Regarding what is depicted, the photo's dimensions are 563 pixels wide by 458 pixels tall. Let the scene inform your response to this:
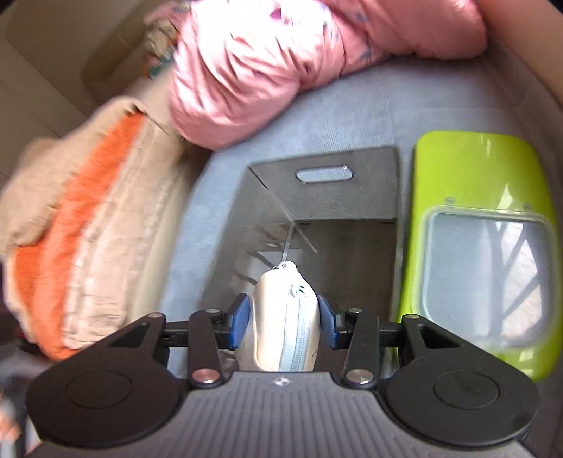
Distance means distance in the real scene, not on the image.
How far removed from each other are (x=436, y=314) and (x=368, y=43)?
2.006 feet

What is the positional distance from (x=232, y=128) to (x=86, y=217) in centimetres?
51.2

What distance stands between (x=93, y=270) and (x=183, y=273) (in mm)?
377

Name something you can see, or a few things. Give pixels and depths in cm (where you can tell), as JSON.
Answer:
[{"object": "clear acrylic box", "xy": [331, 211]}, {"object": "small zippered pouch", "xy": [284, 316], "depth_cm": 11.7}]

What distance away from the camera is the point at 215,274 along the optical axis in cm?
30.2

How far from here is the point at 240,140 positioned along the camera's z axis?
0.655 m

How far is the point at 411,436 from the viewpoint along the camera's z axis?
0.037 metres

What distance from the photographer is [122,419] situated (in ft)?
0.122

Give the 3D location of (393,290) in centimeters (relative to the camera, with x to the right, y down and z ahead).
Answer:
(15.0, 7.0, 33.1)

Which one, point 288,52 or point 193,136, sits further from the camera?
point 193,136

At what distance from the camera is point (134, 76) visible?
1689 millimetres

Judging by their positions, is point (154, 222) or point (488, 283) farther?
point (154, 222)

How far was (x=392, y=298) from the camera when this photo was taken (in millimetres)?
323

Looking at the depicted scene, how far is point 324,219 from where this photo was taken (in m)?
0.437

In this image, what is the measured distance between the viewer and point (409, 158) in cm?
39.8

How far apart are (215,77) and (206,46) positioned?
0.309ft

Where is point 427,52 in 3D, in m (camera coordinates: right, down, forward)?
(0.349, -0.448, 0.439)

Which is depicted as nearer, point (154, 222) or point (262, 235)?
point (262, 235)
